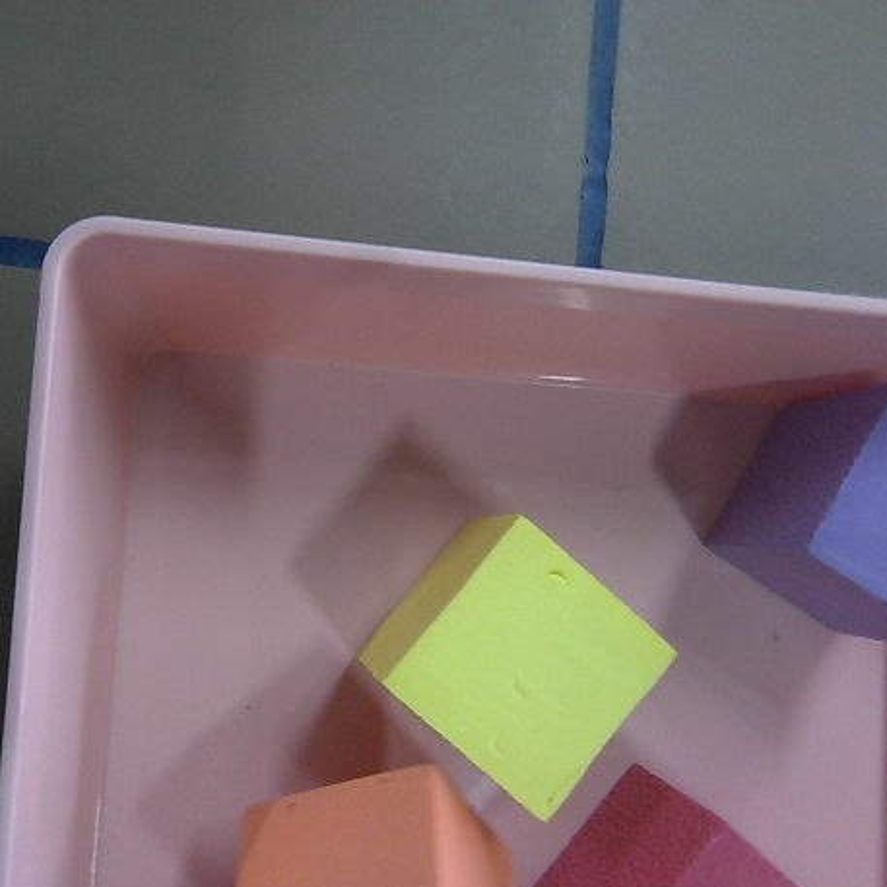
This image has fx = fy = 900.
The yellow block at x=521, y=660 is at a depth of 25.6 centimeters.
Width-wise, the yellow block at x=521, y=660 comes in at 7.4 centimeters.
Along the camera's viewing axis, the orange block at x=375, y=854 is 22.8 centimeters out.
